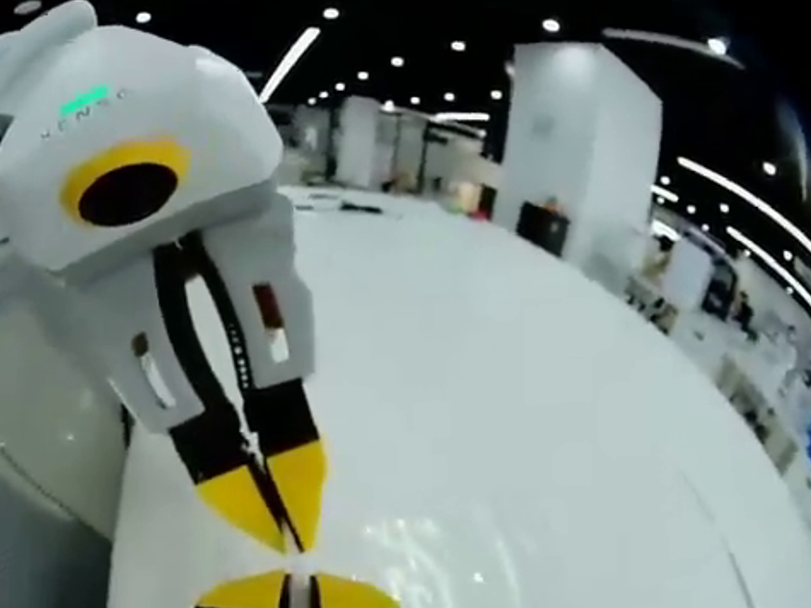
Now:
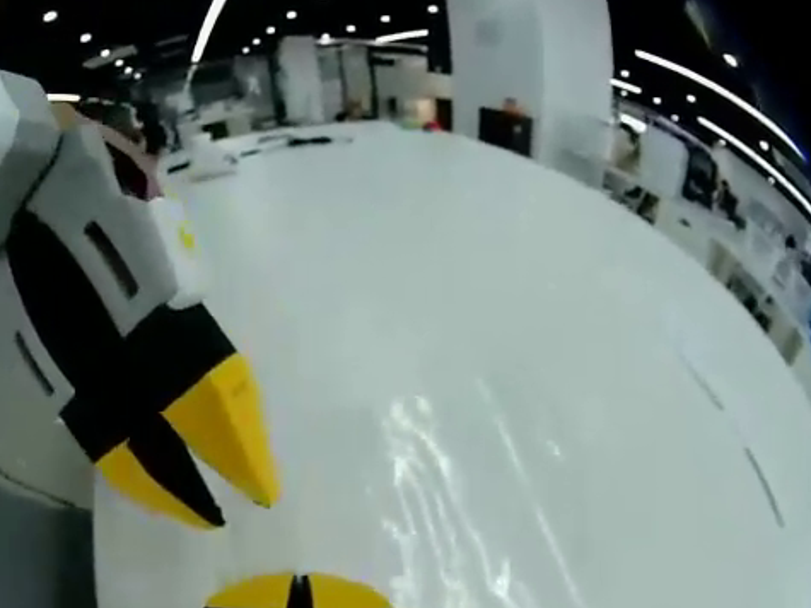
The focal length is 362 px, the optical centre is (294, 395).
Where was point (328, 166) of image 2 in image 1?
[373, 238]
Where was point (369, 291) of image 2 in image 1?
[400, 378]
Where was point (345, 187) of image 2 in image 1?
[387, 264]
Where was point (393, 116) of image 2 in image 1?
[436, 195]
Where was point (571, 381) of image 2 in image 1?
[570, 493]
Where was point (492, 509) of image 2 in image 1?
[483, 603]
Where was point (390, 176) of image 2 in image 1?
[430, 261]
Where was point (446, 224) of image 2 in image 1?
[477, 322]
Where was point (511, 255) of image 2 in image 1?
[533, 362]
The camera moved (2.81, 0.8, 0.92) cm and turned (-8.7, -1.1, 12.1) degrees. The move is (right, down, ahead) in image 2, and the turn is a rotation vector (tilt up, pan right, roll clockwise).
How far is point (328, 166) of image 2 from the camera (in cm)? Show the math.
In image 1: (373, 238)
Lens distortion: too large to triangulate
Depth by eye ~ 68.1 cm
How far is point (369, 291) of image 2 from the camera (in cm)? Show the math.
In image 1: (400, 378)
Lens distortion: small
With the camera's turn undone = (400, 378) rotated by (8.7, 1.1, -12.1) degrees = (398, 299)
Disparity in x = 398 - 369 = 29 px
Pixels from centre = 398 - 294 = 104 px
Depth = (focal length * move right - pixels from centre * move ahead) / disparity = (362 * 2.81 - 104 * 0.92) / 29 = (1017.22 - 95.68) / 29 = 921.54 / 29 = 31.8 cm
